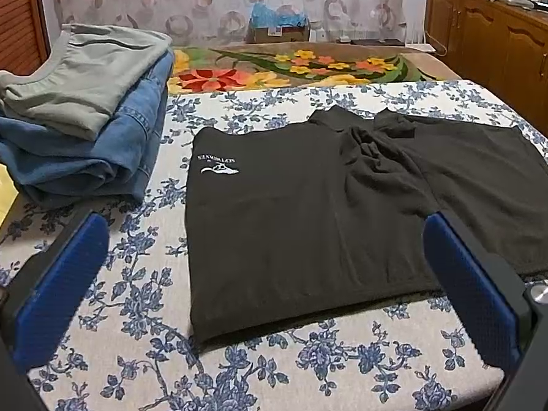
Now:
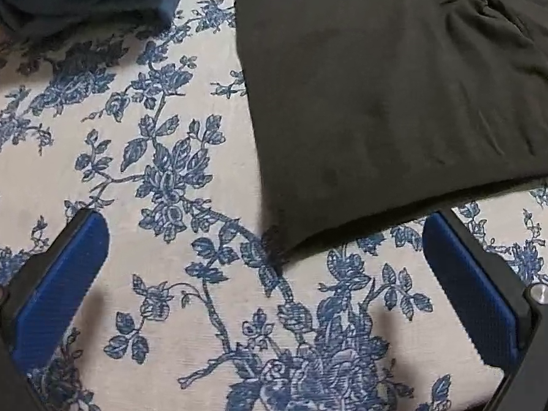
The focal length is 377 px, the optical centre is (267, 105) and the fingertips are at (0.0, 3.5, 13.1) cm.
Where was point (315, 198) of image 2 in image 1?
[214, 318]
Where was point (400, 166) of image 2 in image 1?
[275, 298]
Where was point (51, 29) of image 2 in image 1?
[62, 204]
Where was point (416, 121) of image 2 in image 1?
[295, 266]
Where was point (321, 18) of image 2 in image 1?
[246, 191]
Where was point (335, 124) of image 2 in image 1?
[240, 271]
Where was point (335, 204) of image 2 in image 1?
[226, 321]
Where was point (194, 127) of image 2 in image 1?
[154, 275]
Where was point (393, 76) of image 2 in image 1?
[288, 233]
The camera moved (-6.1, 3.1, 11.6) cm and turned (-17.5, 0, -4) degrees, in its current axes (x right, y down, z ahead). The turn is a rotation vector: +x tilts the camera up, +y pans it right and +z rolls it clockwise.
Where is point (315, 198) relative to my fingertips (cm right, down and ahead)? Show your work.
Match in image 1: (214, 318)
Lens distortion: too large to triangulate
Depth ≈ 14.4 cm
Right of the camera ≈ 1.9 cm
Down from the camera ≈ 3.7 cm
Offset = (right, down, depth) - fingertips = (1.9, 3.7, 14.4) - (0.0, 3.5, 13.1) = (1.9, 0.2, 1.3) cm
Between the fingers? maybe
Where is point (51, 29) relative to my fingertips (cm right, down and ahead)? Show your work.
Match in image 1: (62, 204)
Lens distortion: too large to triangulate
Depth ≈ 21.3 cm
Right of the camera ≈ -14.0 cm
Down from the camera ≈ -4.9 cm
Offset = (right, down, depth) - fingertips = (-14.0, -4.9, 21.3) - (0.0, 3.5, 13.1) = (-14.0, -8.4, 8.2) cm
Between the fingers? no
